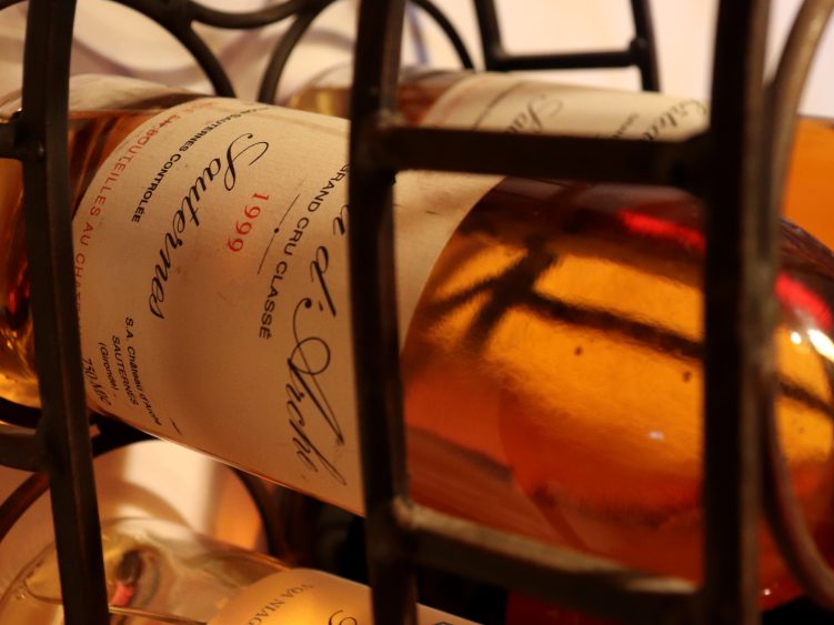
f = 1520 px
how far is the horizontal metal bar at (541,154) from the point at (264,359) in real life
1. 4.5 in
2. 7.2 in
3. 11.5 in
1

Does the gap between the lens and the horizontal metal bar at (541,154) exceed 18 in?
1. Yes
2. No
2

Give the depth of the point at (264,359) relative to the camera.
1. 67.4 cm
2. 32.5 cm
2

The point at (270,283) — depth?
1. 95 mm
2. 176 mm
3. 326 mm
3

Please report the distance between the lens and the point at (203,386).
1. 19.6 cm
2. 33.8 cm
2

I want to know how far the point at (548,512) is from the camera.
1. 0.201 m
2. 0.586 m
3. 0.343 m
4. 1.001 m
3

